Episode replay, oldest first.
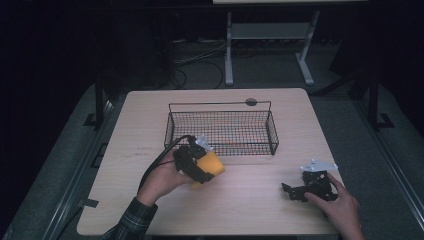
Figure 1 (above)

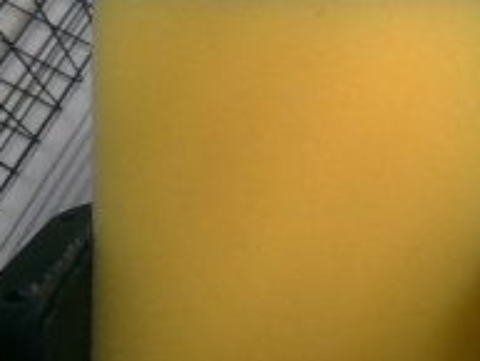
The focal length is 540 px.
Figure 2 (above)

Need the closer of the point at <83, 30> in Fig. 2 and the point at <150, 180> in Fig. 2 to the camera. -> the point at <150, 180> in Fig. 2
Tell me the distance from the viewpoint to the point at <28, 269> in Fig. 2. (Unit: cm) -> approximately 7.1 cm
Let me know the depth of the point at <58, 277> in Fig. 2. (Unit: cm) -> approximately 7.1 cm
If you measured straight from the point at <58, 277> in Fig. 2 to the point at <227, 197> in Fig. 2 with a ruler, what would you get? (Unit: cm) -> approximately 2.6 cm
